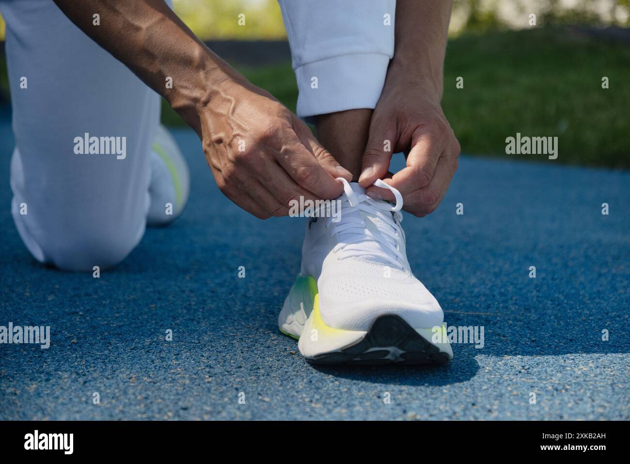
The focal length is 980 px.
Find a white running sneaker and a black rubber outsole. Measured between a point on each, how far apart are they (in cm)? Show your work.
White running sneaker: pixel (362, 290), depth ≈ 73.0 cm
Black rubber outsole: pixel (382, 343), depth ≈ 70.2 cm
Offset in the image plane ≈ 3.8 cm
Depth offset = 73.0 − 70.2 = 2.8 cm
Distance = √(offset in the image plane² + depth offset²) = √(3.8² + 2.8²) = 4.7 cm
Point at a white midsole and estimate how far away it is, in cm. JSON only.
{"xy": [331, 335], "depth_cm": 71.7}
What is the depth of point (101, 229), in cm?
103.2
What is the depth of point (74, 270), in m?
1.049
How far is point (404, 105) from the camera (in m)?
0.819
